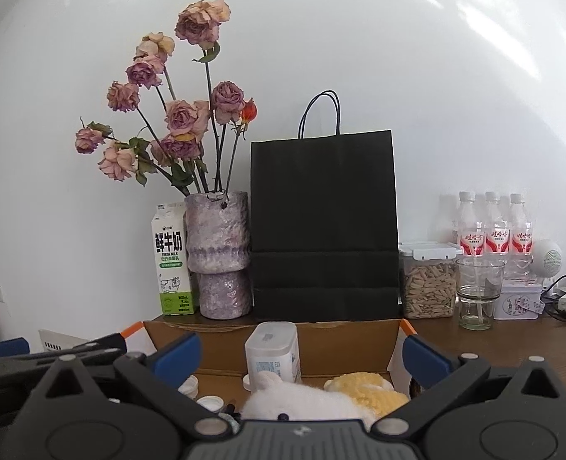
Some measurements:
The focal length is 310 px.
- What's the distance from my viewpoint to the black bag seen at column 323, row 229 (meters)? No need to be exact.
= 0.52
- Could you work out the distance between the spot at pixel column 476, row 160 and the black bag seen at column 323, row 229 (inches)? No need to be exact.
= 14
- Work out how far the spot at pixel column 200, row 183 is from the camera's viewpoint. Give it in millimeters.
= 601
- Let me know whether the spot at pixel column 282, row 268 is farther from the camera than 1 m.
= Nope
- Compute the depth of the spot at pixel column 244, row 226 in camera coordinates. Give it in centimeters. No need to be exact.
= 58
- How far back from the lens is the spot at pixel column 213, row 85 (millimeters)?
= 664
